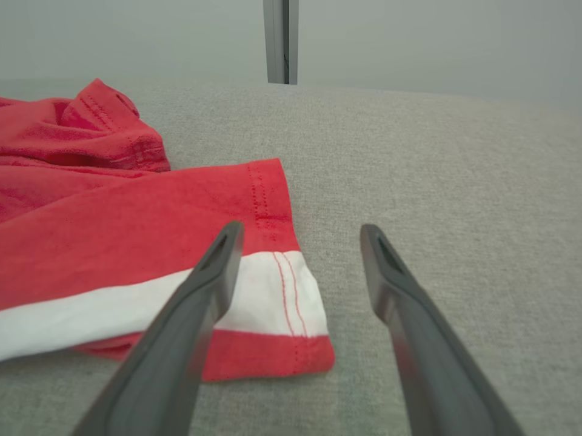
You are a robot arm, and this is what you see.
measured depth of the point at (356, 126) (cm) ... 25.3
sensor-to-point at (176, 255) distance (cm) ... 12.5
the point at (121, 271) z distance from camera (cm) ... 12.0
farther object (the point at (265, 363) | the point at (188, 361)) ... point at (265, 363)
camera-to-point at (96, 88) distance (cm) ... 18.4
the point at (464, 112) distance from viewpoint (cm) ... 28.3
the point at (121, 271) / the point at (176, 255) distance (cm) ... 2.1
